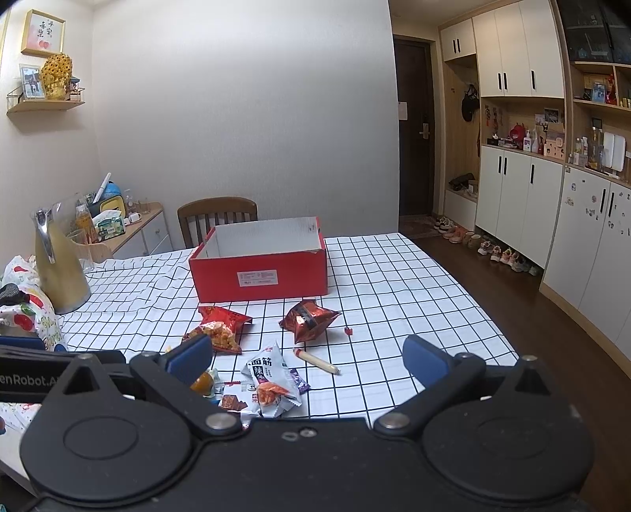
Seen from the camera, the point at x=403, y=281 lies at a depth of 25.1 inches.
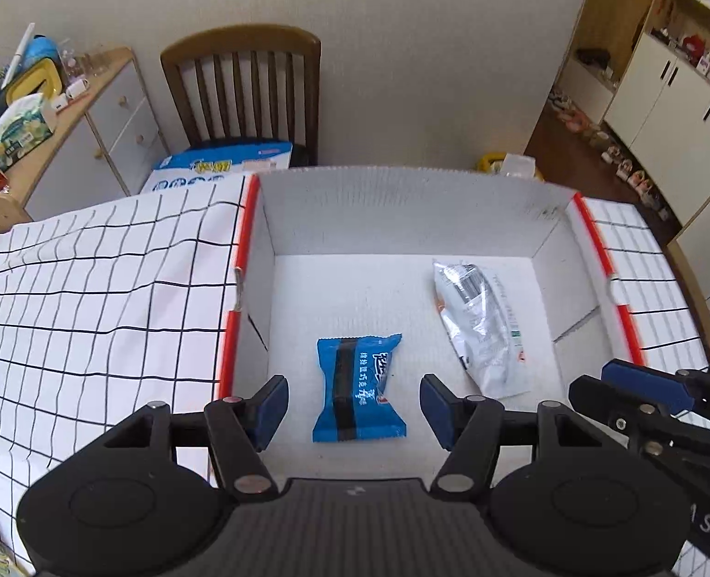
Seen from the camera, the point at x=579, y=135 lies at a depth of 73.9 inches.
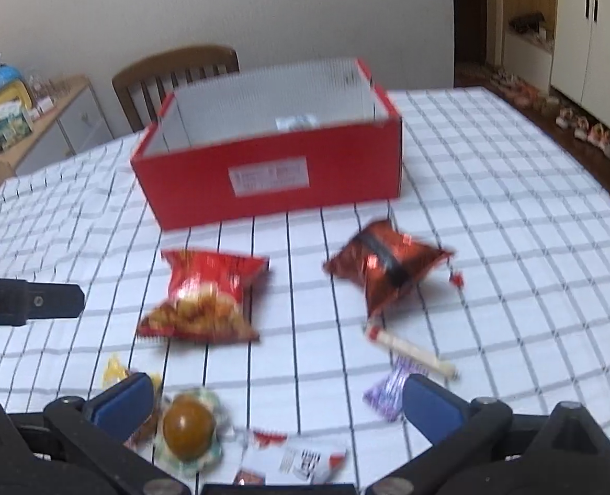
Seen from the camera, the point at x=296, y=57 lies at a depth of 47.4 inches.
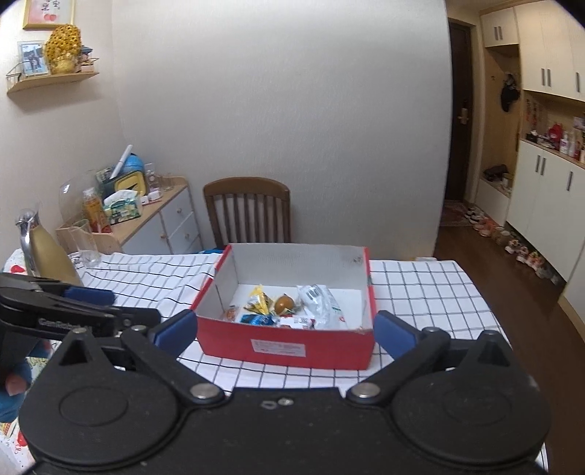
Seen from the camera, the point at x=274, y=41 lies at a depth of 35.6 inches.
